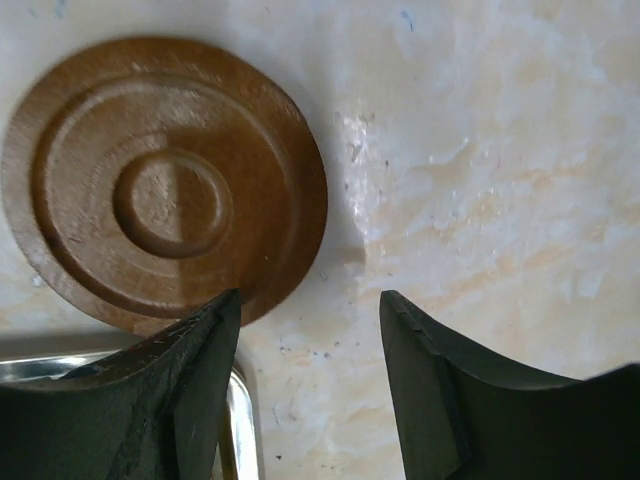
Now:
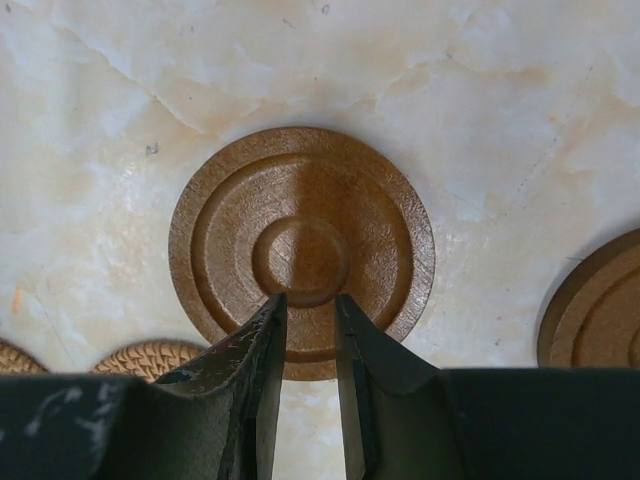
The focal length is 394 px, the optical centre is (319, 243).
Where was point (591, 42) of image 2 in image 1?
out of view
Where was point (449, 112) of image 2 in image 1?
out of view
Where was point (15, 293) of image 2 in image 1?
out of view
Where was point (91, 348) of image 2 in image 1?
out of view
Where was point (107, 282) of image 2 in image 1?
out of view
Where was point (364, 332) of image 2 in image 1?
on the gripper
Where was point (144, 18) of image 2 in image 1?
out of view
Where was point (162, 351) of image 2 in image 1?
out of view
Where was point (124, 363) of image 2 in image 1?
out of view
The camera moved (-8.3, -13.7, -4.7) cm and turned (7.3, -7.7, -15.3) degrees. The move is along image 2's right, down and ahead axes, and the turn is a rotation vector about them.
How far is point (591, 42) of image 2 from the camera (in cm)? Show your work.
Match in image 1: out of view, so can't triangulate
Depth by eye ≈ 14.2 cm
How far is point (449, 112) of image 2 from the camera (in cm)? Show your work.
Match in image 1: out of view, so can't triangulate
Depth by eye ≈ 15.1 cm
